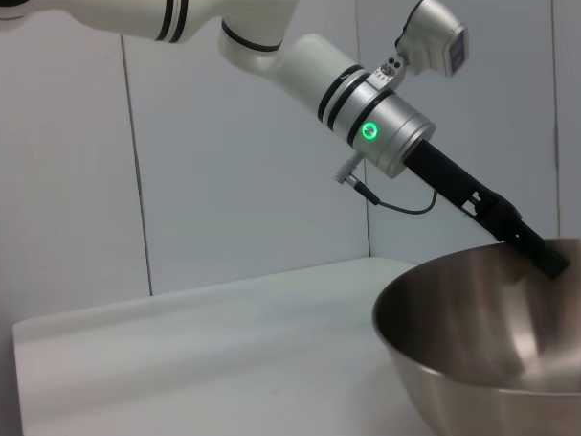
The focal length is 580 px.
How far off is the bowl near (485, 345) from whoever took this picture in inches?
Answer:
19.2
Is the point at (126, 153) in excess of 10 inches from the lens?
Answer:
Yes
How far is the point at (57, 238) from where the picture was taken in inches?
Answer:
31.1
Which is closer to the camera if you compare the point at (186, 423) and the point at (569, 234)?
Answer:
point at (186, 423)
Is it the case that the point at (3, 417) is closer to the camera than the point at (82, 358)?
Answer:
No
What's the length of the vector from the point at (19, 156) to the point at (569, 234) in inches?
Answer:
27.5
Depth reading at the point at (19, 156) in inches?
Answer:
30.0
